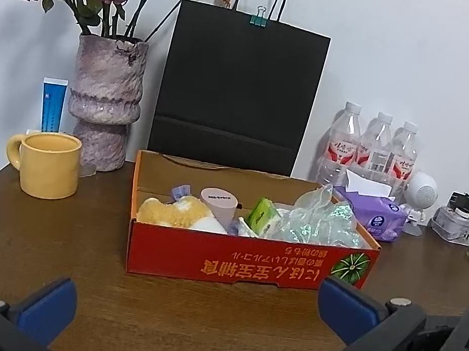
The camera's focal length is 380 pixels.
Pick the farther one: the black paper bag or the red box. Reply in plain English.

Looks like the black paper bag.

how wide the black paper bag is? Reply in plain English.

About 0.253 m.

